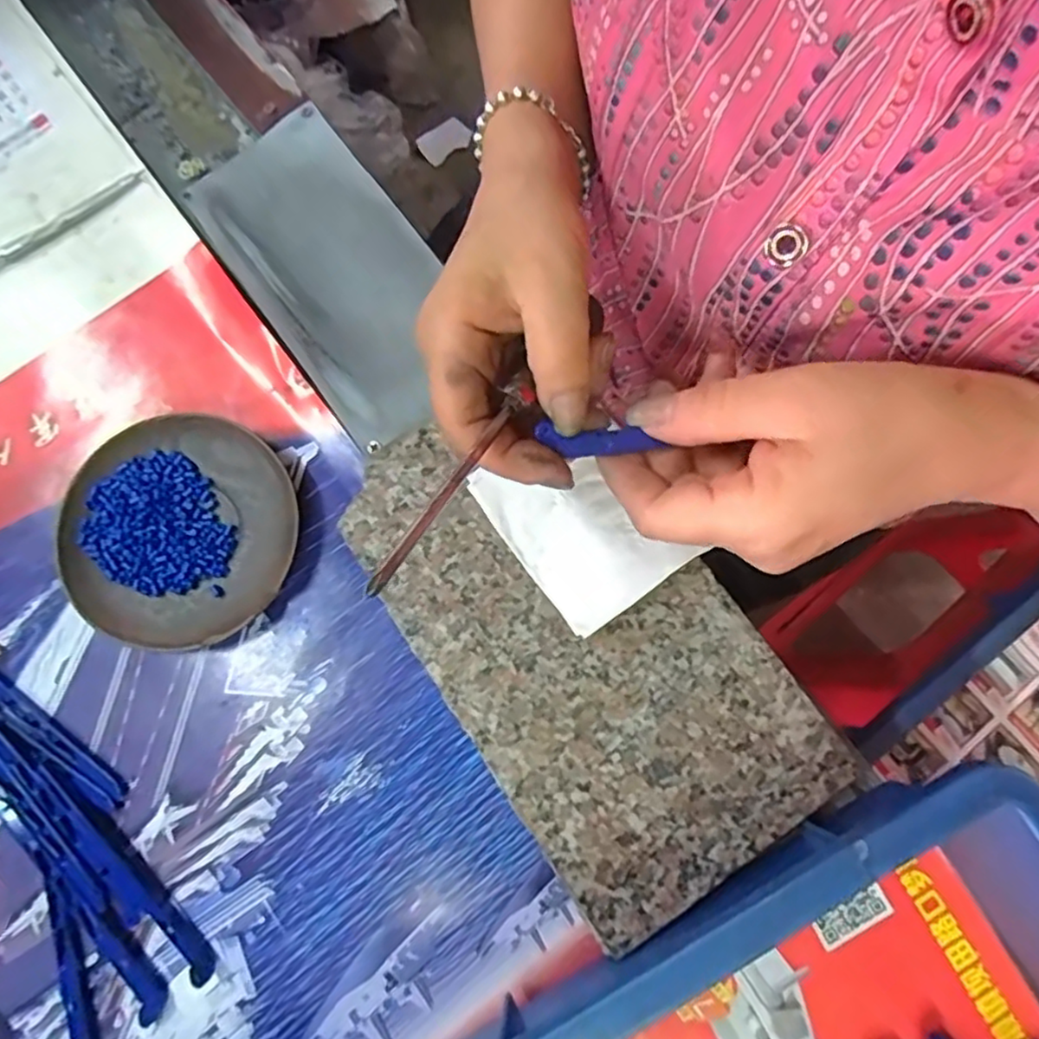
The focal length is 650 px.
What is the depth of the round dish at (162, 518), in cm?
32.6
